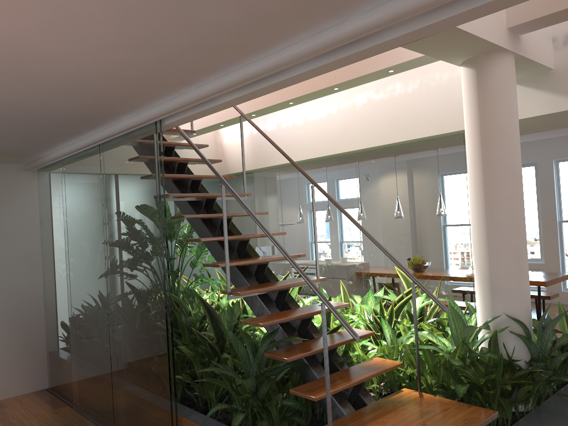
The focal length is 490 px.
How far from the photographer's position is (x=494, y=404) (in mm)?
2675

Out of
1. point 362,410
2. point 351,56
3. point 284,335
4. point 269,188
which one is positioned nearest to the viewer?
point 351,56

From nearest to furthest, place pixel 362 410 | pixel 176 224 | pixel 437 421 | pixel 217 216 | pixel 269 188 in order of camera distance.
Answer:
pixel 437 421 < pixel 362 410 < pixel 217 216 < pixel 176 224 < pixel 269 188

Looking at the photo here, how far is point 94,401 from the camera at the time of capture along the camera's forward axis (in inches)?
161

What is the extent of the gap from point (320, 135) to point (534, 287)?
209 inches

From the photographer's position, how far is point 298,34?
6.48 ft

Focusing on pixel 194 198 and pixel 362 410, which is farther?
pixel 194 198

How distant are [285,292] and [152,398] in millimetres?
1152

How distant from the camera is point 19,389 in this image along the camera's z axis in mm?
4970

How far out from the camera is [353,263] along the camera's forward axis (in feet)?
17.0

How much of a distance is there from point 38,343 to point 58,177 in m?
1.79

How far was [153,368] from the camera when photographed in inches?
129

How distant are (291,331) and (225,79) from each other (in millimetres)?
1585

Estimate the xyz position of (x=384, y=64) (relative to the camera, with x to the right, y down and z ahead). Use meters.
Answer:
(0.76, -1.12, 3.72)

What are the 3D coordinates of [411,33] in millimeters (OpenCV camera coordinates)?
(475, -669, 1828)

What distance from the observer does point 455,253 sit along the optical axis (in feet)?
14.2

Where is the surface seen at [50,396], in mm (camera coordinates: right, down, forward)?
(-2316, 1820, 4884)

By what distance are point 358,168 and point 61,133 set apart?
9.25ft

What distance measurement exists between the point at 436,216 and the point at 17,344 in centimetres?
431

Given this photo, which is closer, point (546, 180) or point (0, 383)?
point (0, 383)

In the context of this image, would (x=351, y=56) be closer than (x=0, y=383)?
Yes

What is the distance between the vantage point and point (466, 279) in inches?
167

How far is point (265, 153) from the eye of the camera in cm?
595
